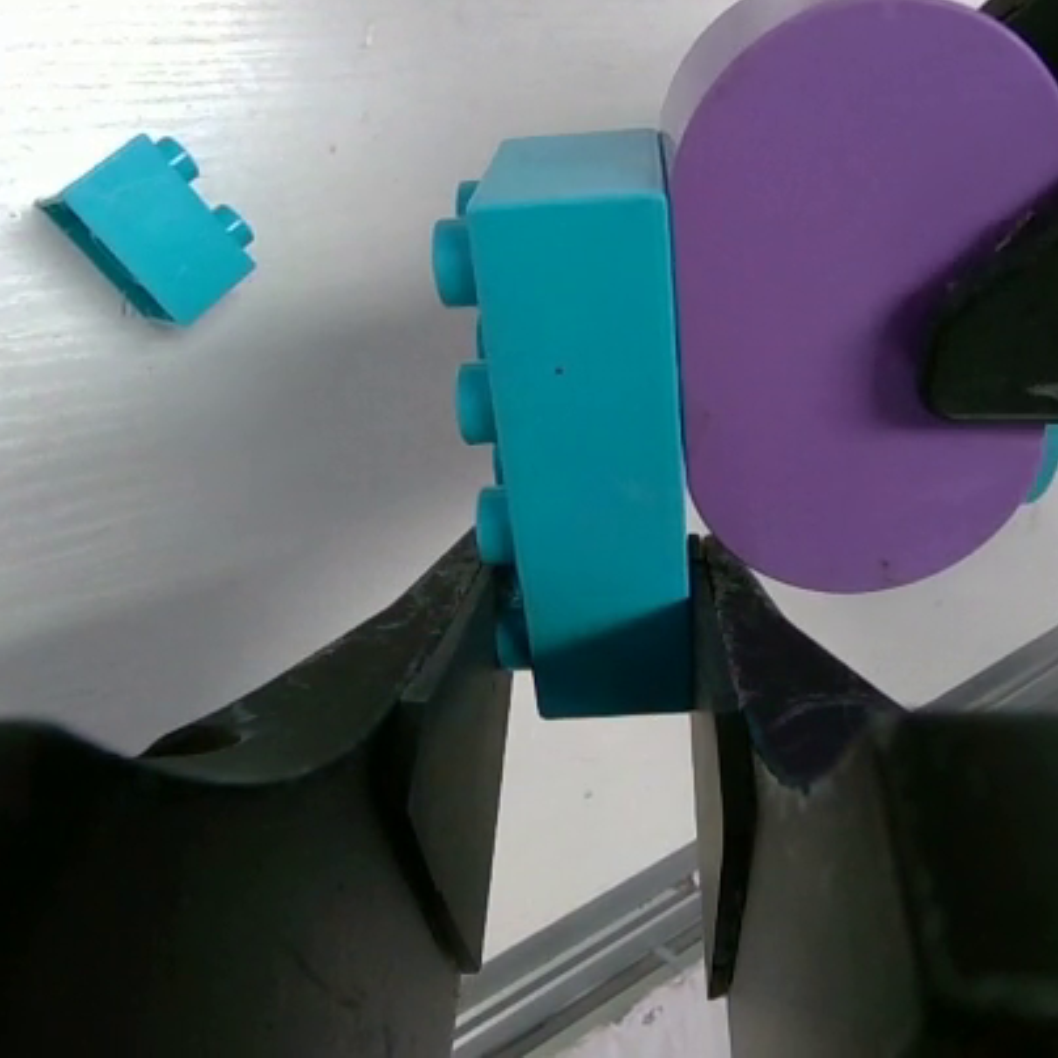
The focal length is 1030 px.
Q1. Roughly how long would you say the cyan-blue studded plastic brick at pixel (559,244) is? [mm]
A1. approx. 70 mm

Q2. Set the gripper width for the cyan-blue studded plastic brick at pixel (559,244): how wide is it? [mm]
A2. approx. 25 mm

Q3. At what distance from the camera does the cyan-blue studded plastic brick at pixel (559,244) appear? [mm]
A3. approx. 101 mm

